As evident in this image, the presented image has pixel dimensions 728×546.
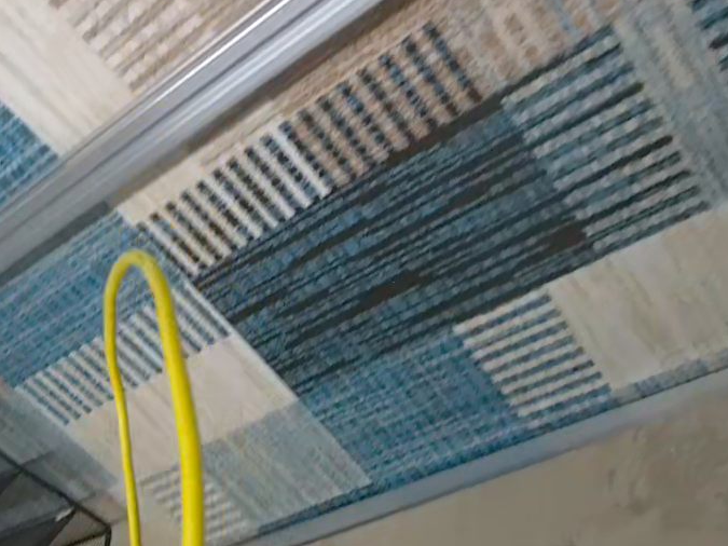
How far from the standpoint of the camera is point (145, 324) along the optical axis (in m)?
0.574

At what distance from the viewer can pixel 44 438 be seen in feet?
2.165

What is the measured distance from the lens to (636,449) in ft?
1.872

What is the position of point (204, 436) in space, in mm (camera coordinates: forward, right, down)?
(654, -149, 137)

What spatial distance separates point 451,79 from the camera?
1.506 feet

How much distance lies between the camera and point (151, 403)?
0.630m

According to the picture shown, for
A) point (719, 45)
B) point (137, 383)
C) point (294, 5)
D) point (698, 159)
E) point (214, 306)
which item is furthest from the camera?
point (137, 383)

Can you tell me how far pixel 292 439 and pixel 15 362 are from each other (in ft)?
0.828

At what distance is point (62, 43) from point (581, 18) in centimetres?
30.5

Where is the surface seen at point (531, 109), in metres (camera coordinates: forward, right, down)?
(0.475, 0.095, -0.095)

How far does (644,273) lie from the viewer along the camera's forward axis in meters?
0.552

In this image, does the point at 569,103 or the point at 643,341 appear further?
the point at 643,341

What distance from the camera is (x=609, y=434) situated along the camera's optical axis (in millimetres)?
588

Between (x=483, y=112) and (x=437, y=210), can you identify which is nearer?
(x=483, y=112)

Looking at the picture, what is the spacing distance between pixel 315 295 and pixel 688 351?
0.870 feet

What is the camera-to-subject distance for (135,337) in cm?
58.2

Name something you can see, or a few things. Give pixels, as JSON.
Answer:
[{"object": "yellow cable", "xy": [179, 379]}]

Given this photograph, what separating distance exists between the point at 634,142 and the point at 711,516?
0.219 metres
